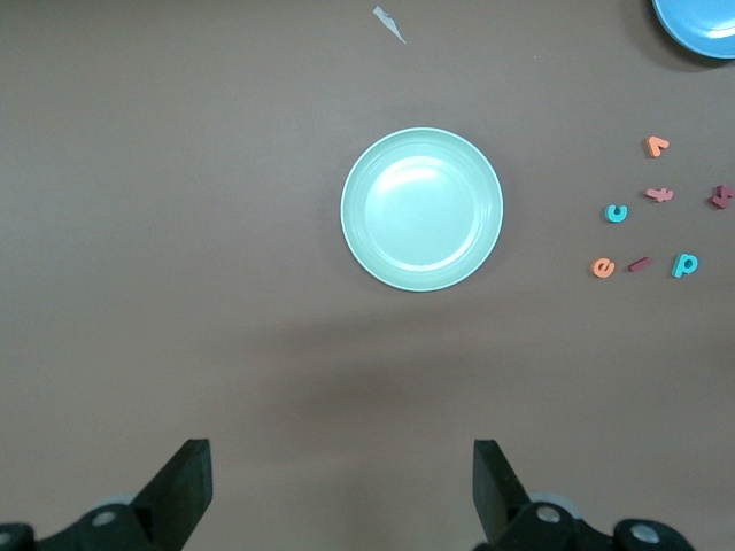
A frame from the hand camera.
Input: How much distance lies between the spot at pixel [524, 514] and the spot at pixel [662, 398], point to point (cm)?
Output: 62.4
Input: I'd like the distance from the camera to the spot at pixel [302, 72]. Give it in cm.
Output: 54.1
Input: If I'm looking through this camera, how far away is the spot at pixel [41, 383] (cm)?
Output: 59.4
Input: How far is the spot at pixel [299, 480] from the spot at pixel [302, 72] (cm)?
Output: 53.6
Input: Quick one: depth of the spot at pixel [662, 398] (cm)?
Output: 60.2
